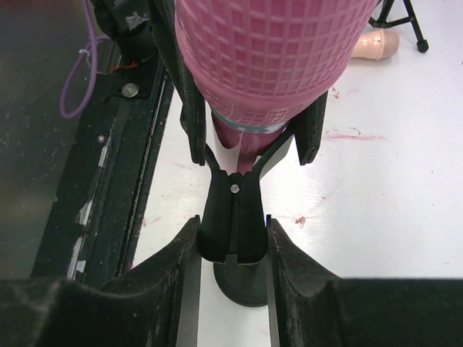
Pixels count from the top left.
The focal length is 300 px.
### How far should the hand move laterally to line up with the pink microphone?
right: 0.009 meters

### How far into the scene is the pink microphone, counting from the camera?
0.066 meters

